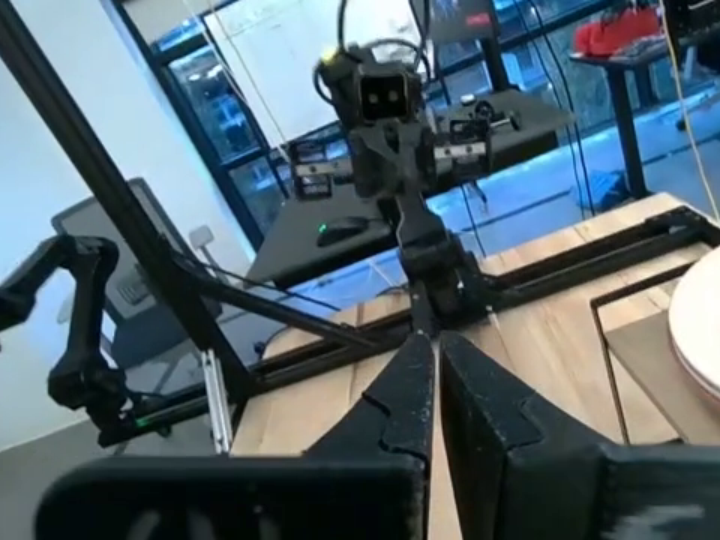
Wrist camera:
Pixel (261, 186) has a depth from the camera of 3558mm.
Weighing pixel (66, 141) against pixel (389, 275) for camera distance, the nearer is pixel (66, 141).
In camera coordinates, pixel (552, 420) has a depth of 65mm.
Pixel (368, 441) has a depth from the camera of 61mm.
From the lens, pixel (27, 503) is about 2437mm away.
